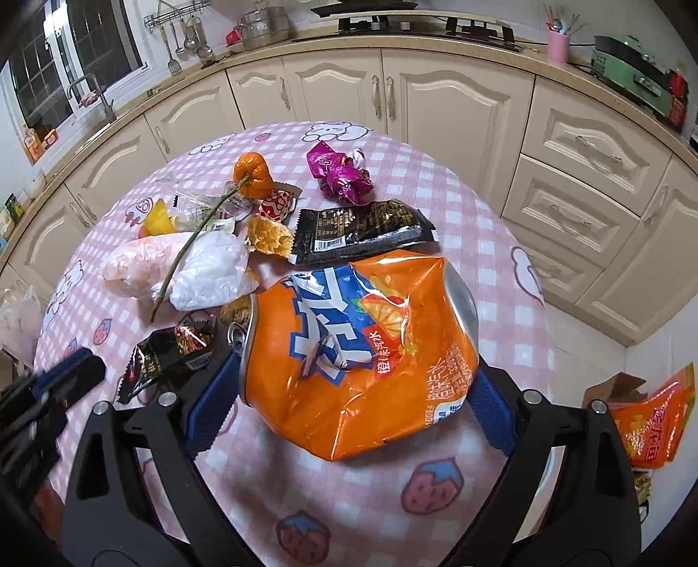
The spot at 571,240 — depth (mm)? Approximately 597 millimetres
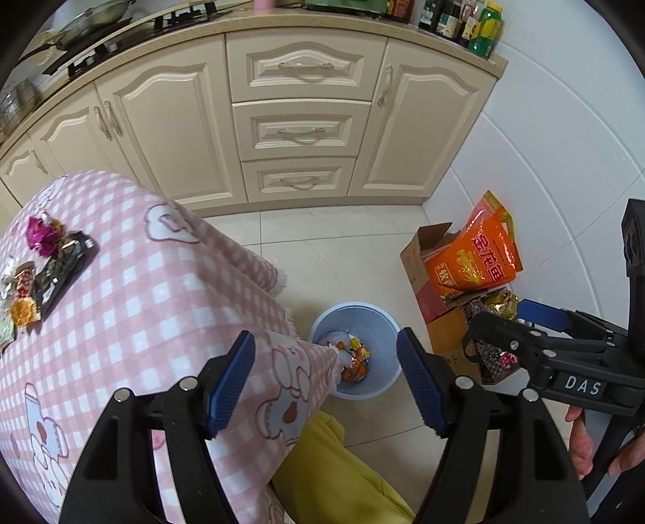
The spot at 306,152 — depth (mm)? Approximately 761 millimetres
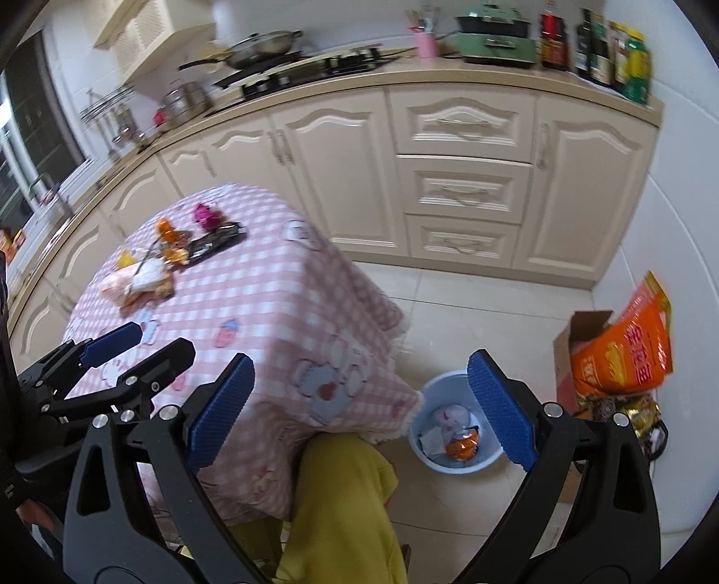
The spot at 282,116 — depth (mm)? Approximately 772 millimetres
